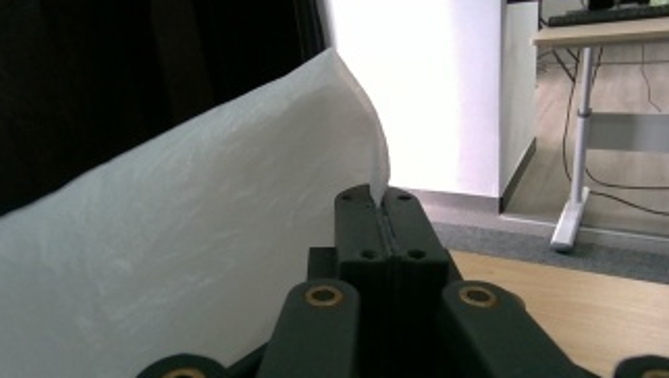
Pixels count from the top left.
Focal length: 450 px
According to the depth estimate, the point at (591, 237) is 1.6 metres from the camera.
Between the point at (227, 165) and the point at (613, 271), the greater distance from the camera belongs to the point at (613, 271).
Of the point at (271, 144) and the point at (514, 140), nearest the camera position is the point at (271, 144).
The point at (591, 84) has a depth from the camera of 1.6 metres.
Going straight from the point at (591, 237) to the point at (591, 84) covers 0.6 metres.
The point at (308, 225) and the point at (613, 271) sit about 1.6 metres from each other.
